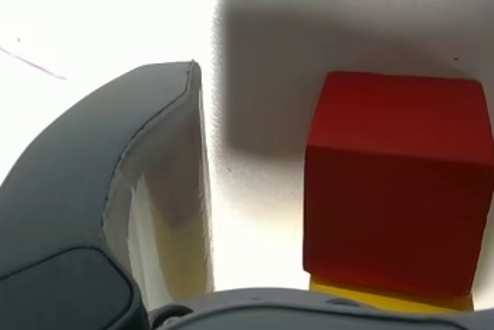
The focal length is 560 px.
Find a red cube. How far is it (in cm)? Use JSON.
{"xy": [399, 183], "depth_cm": 12.4}
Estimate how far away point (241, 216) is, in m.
0.197
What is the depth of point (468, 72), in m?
0.147
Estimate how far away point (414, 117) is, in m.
0.133
